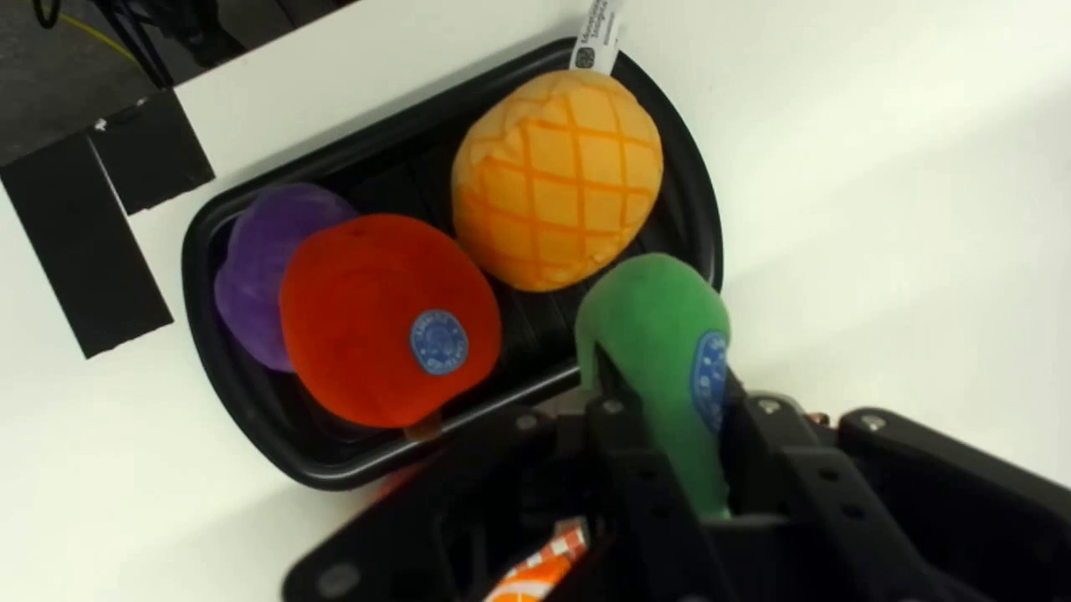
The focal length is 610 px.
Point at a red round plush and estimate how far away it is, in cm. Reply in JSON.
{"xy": [381, 270], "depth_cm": 20.2}
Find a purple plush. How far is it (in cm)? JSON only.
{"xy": [295, 210], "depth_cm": 25.7}
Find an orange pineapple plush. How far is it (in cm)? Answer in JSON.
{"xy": [559, 155], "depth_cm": 22.5}
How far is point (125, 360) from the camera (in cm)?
31.9
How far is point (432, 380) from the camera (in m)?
0.21
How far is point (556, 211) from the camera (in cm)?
23.1
